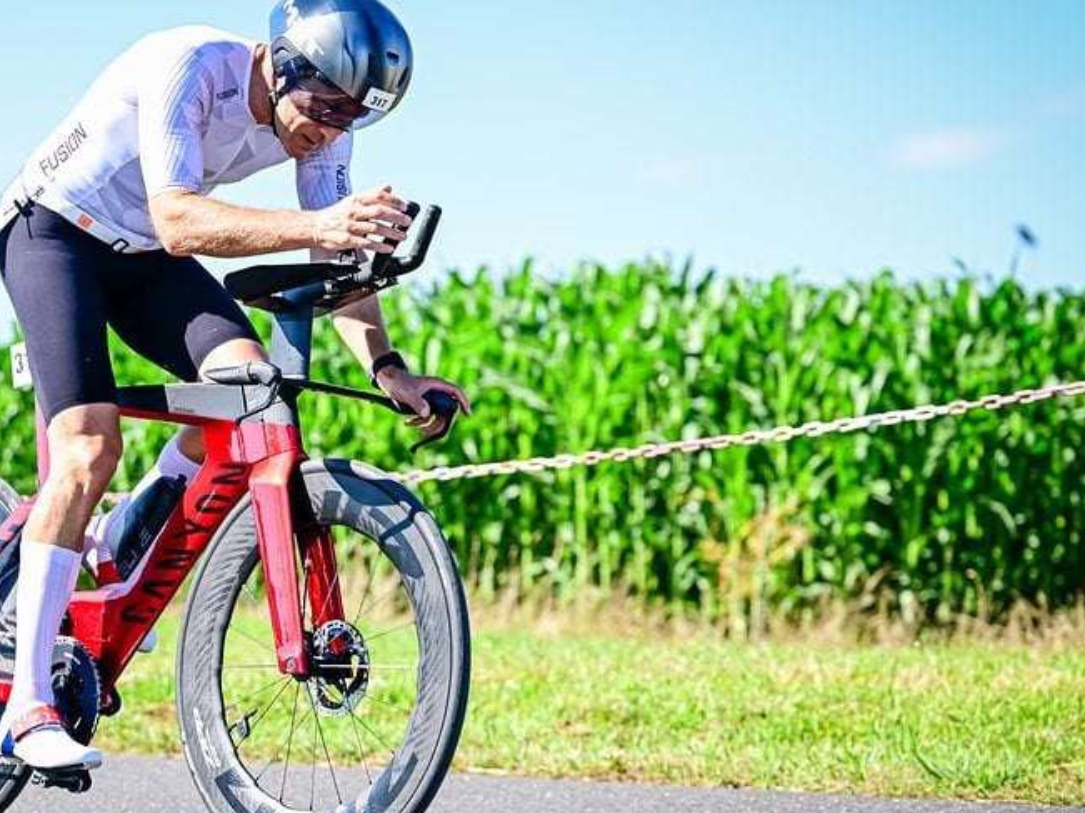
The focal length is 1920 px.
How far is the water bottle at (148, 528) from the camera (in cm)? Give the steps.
Edge pixels: (180, 477), (111, 581)
True size ≈ 35.9 cm
Apparent size = √((180 - 111)² + (581 - 477)²) = 125 px
Distance from the camera = focal length · true size / apparent size = 1920 · 35.9 / 125 = 551.4 cm
